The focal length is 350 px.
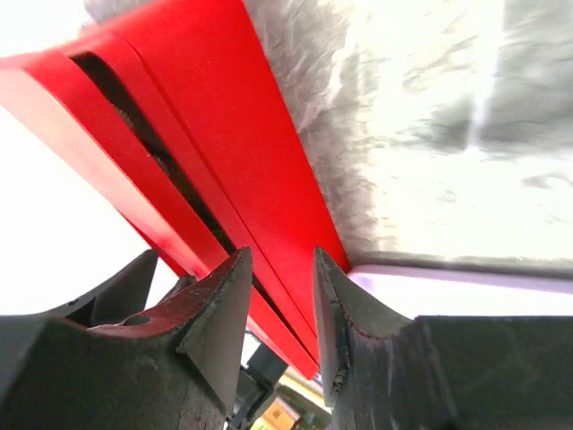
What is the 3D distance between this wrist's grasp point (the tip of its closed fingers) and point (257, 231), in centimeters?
3.6

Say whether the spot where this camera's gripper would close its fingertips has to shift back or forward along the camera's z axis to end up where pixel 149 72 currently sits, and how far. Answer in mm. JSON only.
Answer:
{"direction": "back", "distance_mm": 25}

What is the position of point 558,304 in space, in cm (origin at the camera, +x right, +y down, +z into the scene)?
(11.9, 4.1, 15.6)

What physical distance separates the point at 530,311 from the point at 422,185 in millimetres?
85

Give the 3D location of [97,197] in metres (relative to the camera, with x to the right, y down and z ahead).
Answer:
(-0.381, -0.031, 0.679)

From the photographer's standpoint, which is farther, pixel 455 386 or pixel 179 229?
pixel 179 229

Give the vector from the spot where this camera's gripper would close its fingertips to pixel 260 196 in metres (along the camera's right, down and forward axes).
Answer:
(-0.011, -0.027, 0.029)

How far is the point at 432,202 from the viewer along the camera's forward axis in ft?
0.539

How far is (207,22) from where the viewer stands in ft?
0.452

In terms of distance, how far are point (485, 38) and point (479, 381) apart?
0.354 feet

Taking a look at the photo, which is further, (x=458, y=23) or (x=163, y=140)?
(x=163, y=140)

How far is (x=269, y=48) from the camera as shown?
0.159m

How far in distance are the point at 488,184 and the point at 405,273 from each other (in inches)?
3.59

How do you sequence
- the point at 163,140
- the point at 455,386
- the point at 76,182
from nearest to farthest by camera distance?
the point at 455,386 < the point at 163,140 < the point at 76,182

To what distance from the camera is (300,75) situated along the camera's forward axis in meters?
0.159

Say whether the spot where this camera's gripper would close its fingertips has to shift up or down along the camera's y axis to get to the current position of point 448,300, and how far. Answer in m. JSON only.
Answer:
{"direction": "down", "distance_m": 0.033}

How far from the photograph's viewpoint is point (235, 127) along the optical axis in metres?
0.158

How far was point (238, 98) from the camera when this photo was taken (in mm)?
155

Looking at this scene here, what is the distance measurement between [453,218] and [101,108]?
0.488ft

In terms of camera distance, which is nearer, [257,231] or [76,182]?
[257,231]

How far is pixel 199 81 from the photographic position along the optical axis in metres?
0.139

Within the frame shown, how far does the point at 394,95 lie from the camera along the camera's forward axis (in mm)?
137

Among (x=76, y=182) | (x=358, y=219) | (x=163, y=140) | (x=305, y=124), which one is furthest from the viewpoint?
(x=76, y=182)

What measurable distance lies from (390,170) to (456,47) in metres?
0.065

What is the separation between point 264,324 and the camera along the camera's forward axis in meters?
0.207

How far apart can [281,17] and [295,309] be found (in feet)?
0.527

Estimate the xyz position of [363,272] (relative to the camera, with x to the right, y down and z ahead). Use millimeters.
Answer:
(48, 41, 241)
